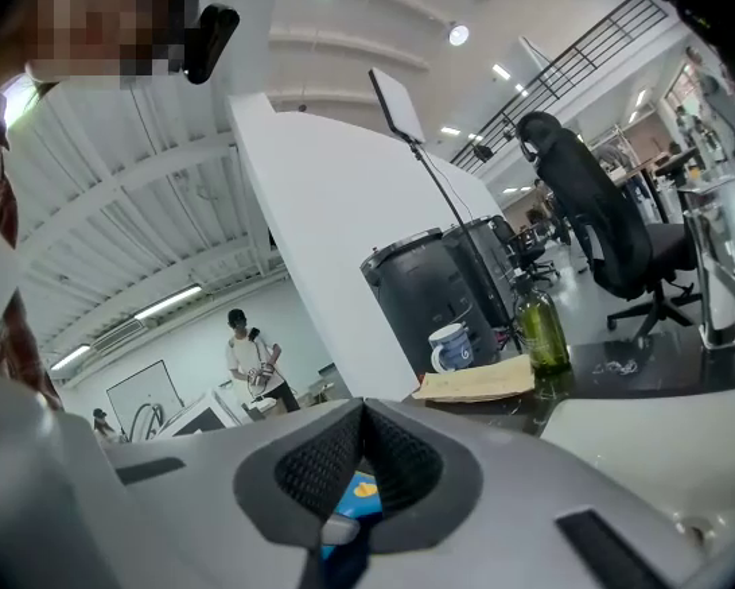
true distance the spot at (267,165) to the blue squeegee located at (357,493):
1151 mm
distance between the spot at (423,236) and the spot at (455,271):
311 mm
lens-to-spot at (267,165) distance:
813 mm
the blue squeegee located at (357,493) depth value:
178 mm
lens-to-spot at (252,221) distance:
2244 mm
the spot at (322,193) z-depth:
918 mm
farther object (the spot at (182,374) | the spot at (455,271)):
the spot at (182,374)
